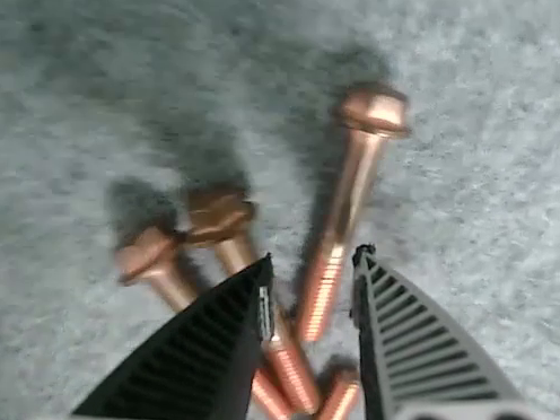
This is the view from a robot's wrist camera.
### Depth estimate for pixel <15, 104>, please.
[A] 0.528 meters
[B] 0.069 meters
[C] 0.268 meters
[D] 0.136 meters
D

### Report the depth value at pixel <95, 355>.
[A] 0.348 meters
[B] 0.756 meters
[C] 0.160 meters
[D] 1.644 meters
C

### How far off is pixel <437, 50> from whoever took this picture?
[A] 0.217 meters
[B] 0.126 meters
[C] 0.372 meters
B

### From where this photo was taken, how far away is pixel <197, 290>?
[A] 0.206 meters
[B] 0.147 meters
B

